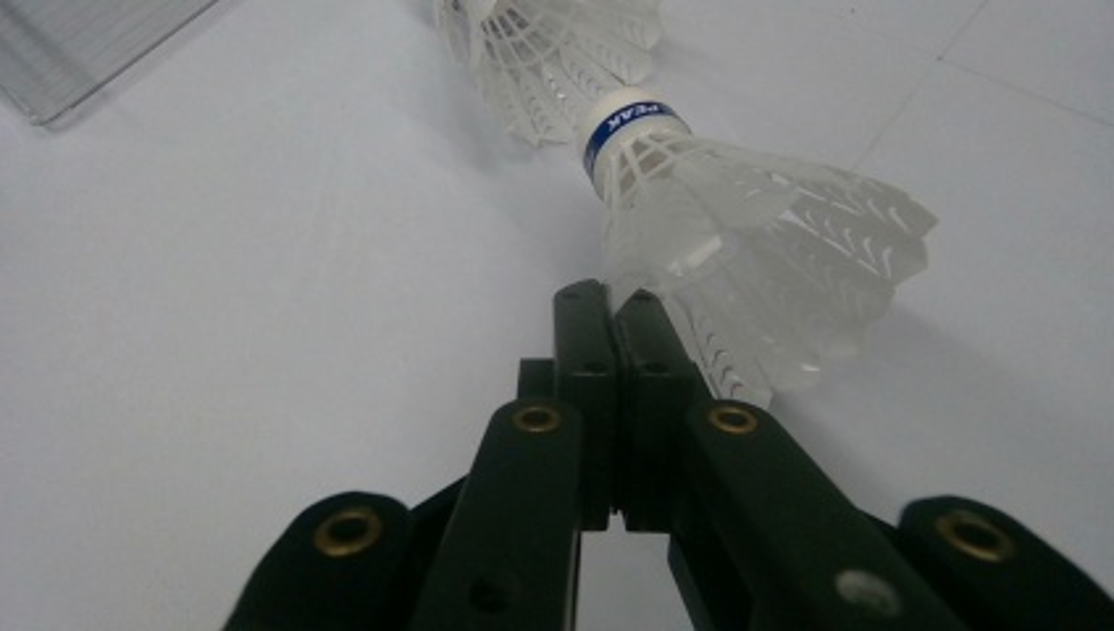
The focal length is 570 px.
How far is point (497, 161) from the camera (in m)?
0.19
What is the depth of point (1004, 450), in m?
0.13
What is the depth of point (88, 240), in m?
0.20
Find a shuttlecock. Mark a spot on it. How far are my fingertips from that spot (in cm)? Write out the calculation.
Where the fingertips would meet: at (601, 348), depth ≈ 11.2 cm
Shuttlecock: at (547, 51), depth ≈ 20.2 cm
Forward = object depth - fingertip depth = 20.2 - 11.2 = 9.0 cm
Right of the fingertips ≈ -1.2 cm
Down from the fingertips ≈ -10.0 cm
Straight-line distance = √(forward² + right² + down²) = √(9.0² + (-1.2)² + (-10.0)²) = 13.5 cm
